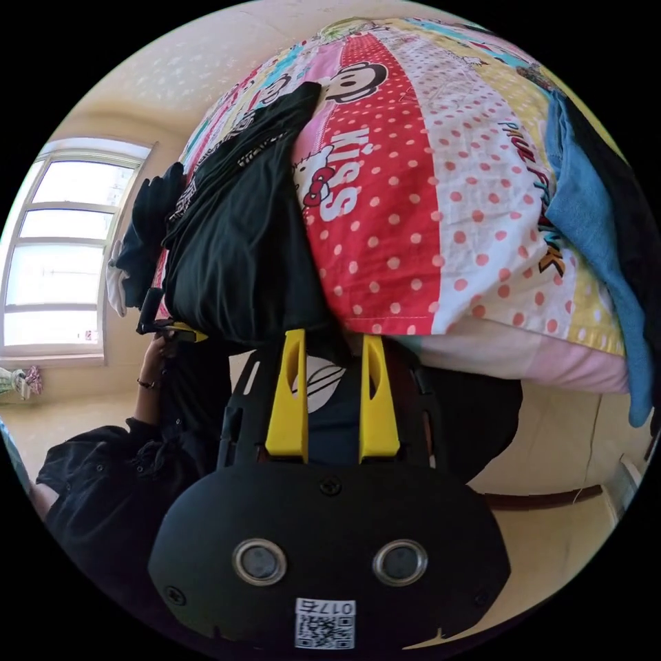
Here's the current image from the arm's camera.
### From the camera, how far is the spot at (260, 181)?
Around 0.219 m.

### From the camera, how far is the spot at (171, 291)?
Around 0.404 m.

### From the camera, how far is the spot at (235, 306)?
Around 0.250 m.

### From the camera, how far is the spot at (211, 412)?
Around 0.478 m.

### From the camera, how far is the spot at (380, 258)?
Around 0.146 m.

